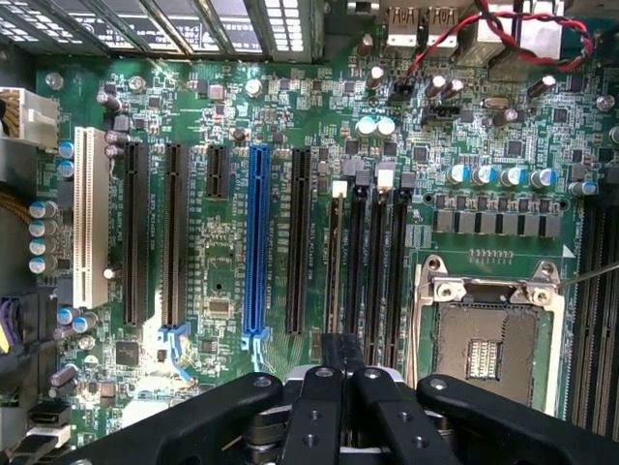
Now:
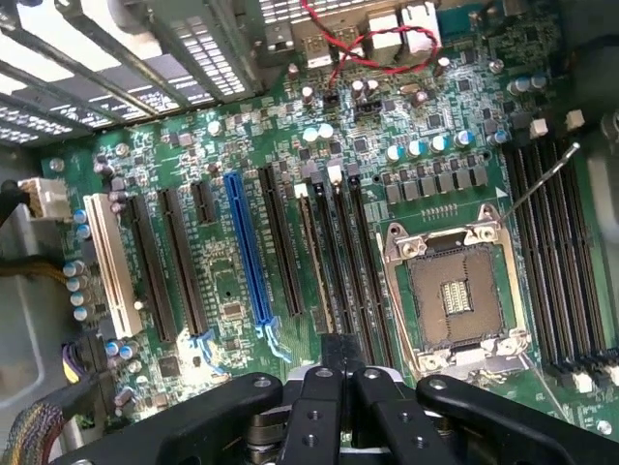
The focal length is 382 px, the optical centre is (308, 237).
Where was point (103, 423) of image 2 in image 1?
[30, 403]
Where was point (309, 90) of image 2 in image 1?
[379, 71]
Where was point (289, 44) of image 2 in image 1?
[374, 6]
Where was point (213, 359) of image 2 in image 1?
[181, 358]
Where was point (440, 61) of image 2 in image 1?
[545, 79]
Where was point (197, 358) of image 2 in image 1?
[163, 353]
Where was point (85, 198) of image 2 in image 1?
[77, 129]
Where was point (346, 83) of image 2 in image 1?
[423, 77]
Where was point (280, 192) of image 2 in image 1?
[311, 184]
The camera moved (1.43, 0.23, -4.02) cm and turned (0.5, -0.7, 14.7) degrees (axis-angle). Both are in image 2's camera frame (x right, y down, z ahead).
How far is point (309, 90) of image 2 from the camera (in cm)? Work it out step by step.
In image 1: (379, 71)
Lens distortion: small
Corrected for the turn = (379, 71) rotated by (-0.5, 0.7, -14.7) degrees = (340, 62)
Shift in x = 340 - 309 = 31 px
Pixels from centre = 340 - 308 = 32 px
Depth = (focal length × move right - pixels from centre × move ahead) / shift = (382 × 1.43 - 32 × (-4.02)) / 31 = (546.26 - (-128.64)) / 31 = 674.9 / 31 = 21.8 cm
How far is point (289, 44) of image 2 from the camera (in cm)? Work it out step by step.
In image 1: (374, 6)
Lens distortion: small
Corrected for the turn = (374, 6) rotated by (-0.5, 0.7, -14.7) degrees = (318, 1)
Shift in y = 1 - 44 = -43 px
Pixels from centre = 1 - 237 = -236 px
Depth = (focal length × move down - pixels from centre × move ahead) / shift = (382 × 0.23 - (-236) × (-4.02)) / (-43) = (87.86 - 948.72) / (-43) = -860.86 / (-43) = 20.0 cm
